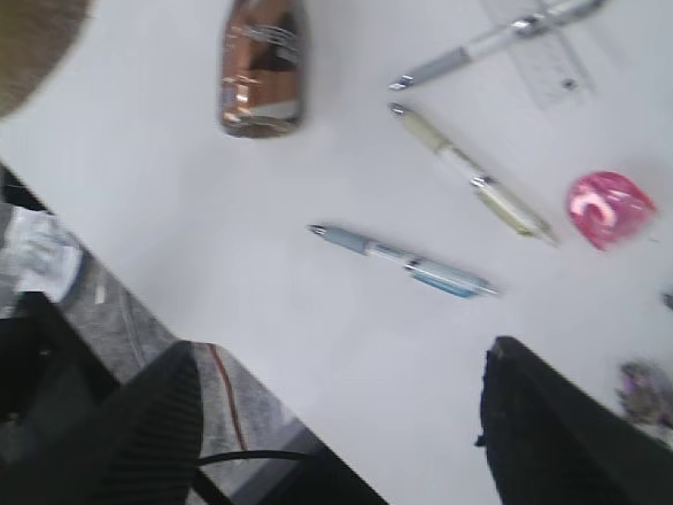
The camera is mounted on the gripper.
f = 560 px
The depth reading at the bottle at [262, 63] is 39.2cm.
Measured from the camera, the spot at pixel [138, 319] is 161.3cm away.
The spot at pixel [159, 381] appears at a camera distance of 9.8cm.
